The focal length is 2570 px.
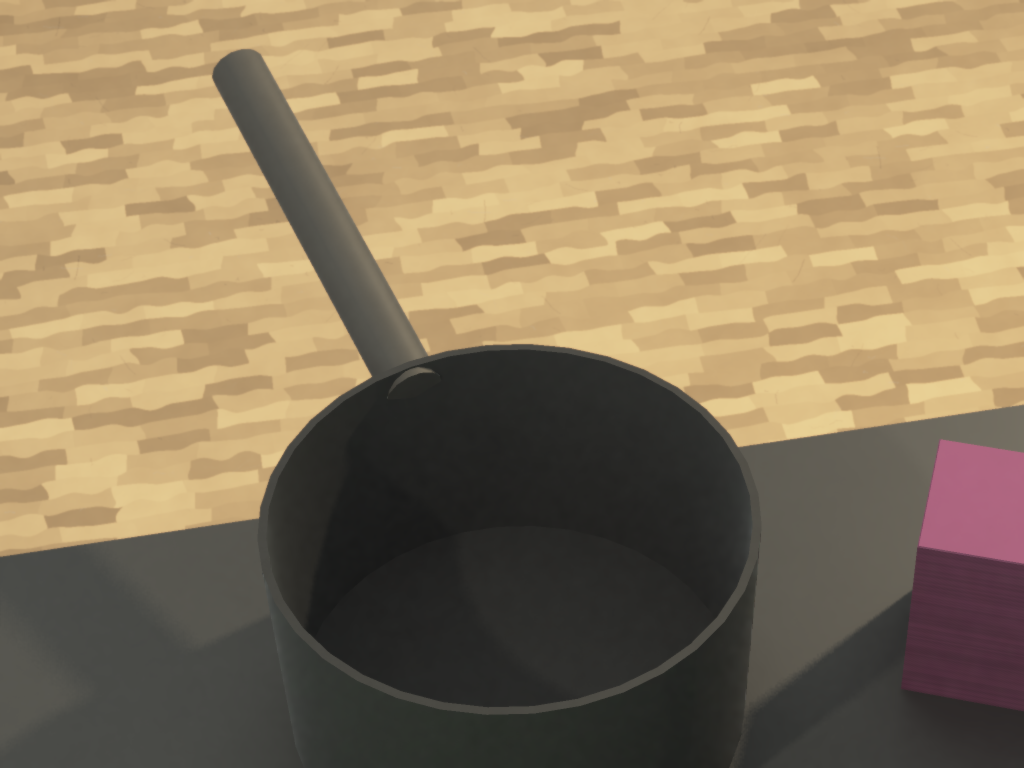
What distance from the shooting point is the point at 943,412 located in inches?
85.73

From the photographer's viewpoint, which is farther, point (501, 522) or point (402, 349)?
point (501, 522)

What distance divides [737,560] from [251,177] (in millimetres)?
1581

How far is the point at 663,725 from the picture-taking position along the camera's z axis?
0.838 meters

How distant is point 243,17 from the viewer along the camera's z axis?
261.5cm

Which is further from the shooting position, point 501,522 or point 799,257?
point 799,257

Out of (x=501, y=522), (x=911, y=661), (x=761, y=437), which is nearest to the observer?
(x=911, y=661)

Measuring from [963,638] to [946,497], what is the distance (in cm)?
5.2

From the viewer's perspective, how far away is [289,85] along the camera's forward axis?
253.2 centimetres

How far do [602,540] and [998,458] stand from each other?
0.160 meters

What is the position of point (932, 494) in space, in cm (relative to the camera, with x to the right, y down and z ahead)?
(14.6, 3.8, 89.4)

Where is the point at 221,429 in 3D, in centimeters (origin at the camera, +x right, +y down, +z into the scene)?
(-24.7, 3.9, 219.1)

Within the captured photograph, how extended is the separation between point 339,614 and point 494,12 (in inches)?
67.42

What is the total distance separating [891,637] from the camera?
3.111ft

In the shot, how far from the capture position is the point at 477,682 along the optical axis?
0.934 meters

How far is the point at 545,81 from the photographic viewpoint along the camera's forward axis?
2523 mm

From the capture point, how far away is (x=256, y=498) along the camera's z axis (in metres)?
2.131

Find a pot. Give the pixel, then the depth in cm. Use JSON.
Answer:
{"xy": [493, 534], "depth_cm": 98.6}
